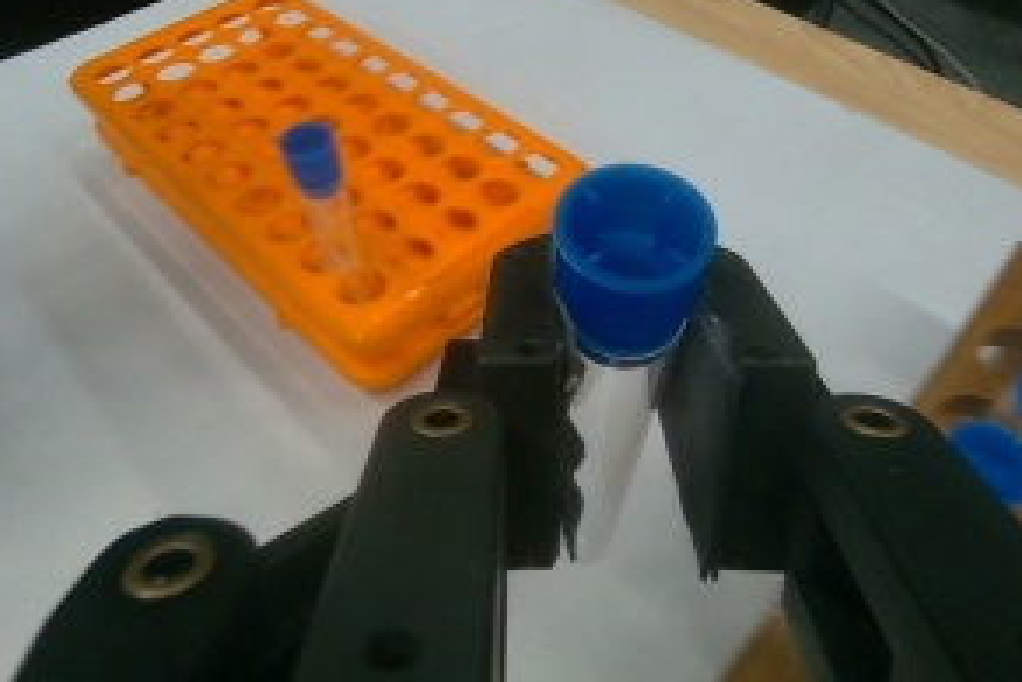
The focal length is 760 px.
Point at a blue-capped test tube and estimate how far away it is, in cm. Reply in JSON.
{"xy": [309, 148], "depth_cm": 21.6}
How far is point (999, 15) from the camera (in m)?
1.646
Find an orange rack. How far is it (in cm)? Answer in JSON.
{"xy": [197, 96], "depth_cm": 36.3}
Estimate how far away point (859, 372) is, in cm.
29.8
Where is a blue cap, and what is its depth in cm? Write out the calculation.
Location: (635, 218)
Endpoints: (635, 166), (635, 358)
Apparent size = 358 - 166 = 192 px
Actual size ~ 1.8 cm
Distance = focal length * actual size / apparent size = 760 * 1.8 / 192 = 7.1 cm
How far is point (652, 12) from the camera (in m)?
0.524
